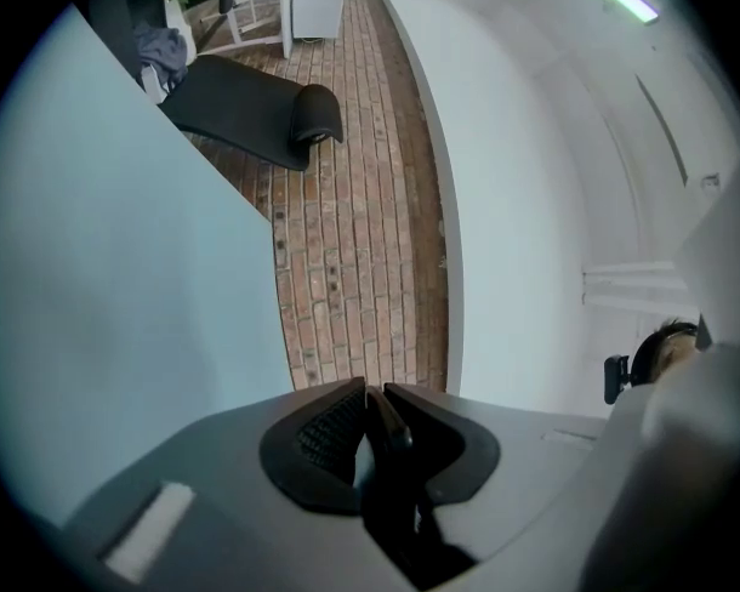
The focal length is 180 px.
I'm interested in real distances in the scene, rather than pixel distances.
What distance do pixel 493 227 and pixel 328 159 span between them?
724 millimetres

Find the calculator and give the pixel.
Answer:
(387, 470)

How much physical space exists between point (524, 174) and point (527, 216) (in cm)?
25.3

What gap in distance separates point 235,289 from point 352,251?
0.43m

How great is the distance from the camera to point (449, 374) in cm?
76.2

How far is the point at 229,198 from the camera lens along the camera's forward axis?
30.6 cm

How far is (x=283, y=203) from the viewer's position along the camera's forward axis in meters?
0.60

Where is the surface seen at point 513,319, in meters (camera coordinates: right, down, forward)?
(0.660, 0.112, 0.712)

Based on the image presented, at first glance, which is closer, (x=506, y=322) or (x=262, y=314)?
(x=262, y=314)

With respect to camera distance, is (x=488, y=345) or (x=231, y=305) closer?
(x=231, y=305)

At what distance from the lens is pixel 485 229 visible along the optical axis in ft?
2.10

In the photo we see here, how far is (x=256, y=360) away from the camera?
1.319ft

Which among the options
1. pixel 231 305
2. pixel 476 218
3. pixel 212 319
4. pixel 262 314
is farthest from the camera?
pixel 476 218

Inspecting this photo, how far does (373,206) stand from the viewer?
676mm

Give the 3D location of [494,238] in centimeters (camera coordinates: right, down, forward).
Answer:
(51.3, -23.7, 65.1)

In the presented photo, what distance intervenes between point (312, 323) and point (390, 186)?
0.63 meters

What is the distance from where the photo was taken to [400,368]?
767 mm

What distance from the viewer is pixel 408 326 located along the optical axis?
0.76 m
